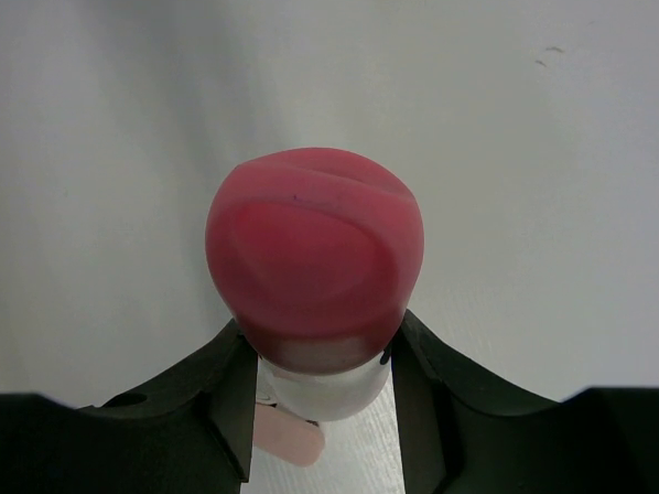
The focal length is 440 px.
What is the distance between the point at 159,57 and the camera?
1.065 ft

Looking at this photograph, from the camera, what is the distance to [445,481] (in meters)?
0.075

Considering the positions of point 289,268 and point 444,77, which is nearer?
point 289,268

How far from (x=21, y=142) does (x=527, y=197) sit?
369 mm

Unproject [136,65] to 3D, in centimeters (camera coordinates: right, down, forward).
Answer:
(-14.4, -13.5, 32.4)

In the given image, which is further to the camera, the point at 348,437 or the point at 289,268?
the point at 348,437

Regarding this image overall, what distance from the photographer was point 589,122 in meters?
0.324

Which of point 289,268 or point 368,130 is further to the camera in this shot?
point 368,130

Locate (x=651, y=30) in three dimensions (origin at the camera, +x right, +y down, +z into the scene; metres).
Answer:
(0.253, -0.170, 0.336)

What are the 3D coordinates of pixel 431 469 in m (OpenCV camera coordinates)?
(0.020, 0.044, 0.085)

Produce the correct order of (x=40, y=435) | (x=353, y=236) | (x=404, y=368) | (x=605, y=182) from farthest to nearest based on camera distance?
(x=605, y=182), (x=404, y=368), (x=353, y=236), (x=40, y=435)

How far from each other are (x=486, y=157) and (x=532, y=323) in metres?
0.125

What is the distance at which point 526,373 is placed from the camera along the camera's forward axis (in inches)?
11.68

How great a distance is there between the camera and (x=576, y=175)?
0.318 m

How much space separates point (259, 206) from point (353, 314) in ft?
0.079

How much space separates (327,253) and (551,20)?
363 mm

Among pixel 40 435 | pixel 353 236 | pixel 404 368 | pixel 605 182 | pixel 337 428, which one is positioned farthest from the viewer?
pixel 605 182

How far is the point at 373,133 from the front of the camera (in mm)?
319

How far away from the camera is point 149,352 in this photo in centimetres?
29.4

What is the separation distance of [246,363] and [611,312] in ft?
0.967

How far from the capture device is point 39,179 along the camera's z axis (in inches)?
12.21

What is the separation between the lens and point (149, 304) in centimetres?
29.9

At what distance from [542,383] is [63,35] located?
431 millimetres
